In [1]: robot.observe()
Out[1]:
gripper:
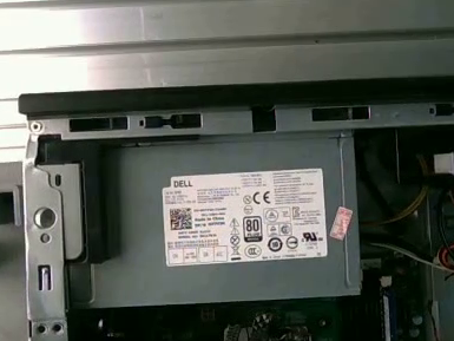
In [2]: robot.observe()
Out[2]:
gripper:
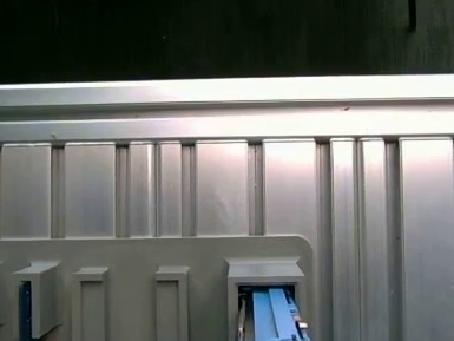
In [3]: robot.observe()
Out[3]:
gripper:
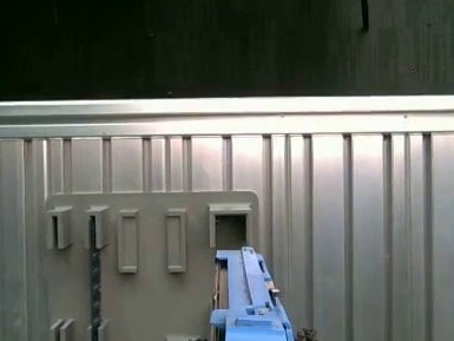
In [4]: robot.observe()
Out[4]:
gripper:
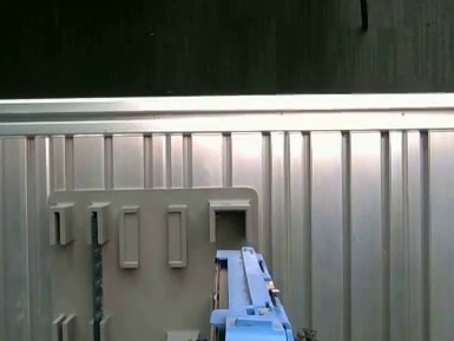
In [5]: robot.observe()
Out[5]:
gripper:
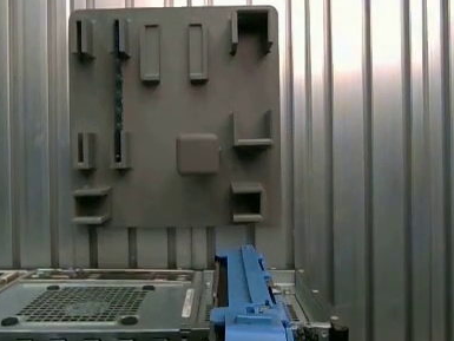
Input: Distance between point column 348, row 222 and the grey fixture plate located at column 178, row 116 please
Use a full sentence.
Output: Taking depth into account, point column 348, row 222 and the grey fixture plate located at column 178, row 116 are 0.200 m apart.
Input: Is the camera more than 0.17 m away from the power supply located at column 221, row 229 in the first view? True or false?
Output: true
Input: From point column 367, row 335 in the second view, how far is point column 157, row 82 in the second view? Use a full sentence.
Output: distance from point column 367, row 335 in the second view to point column 157, row 82 in the second view is roughly 0.192 m
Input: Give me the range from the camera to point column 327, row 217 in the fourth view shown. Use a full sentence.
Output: Point column 327, row 217 in the fourth view shown is at a depth of 0.471 m.
